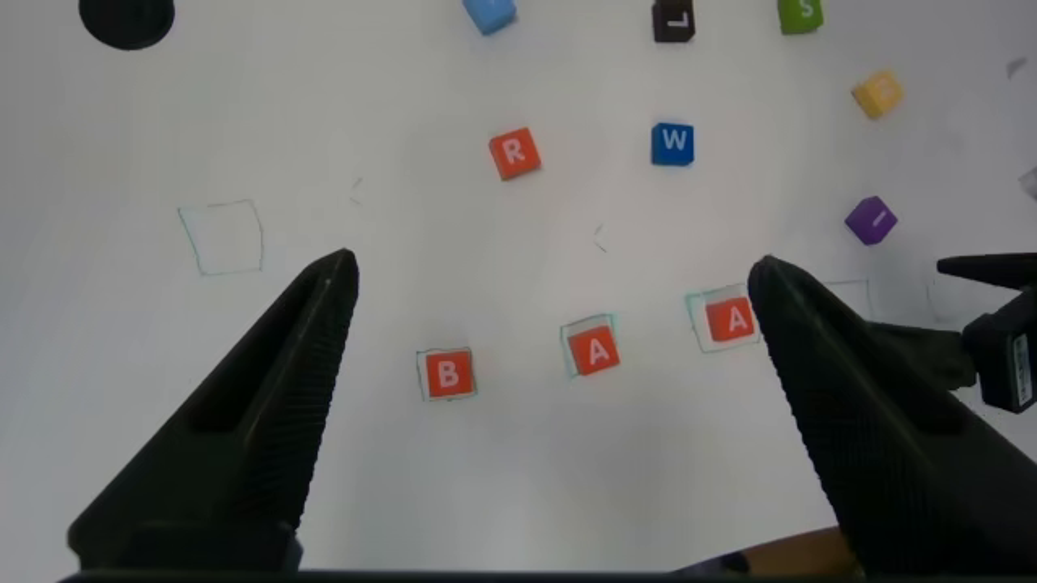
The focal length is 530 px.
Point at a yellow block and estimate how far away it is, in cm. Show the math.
Pixel: (879, 93)
Endpoints: (868, 78), (891, 112)
Size in pixels = sqrt((891 - 868)**2 + (112 - 78)**2) = 41 px
Physical size ~ 3.5 cm
Distance from the camera = focal length * physical size / size in pixels = 530 * 3.5 / 41 = 45.2 cm
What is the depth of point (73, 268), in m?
0.344
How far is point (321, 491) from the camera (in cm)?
36.1
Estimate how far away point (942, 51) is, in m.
0.483
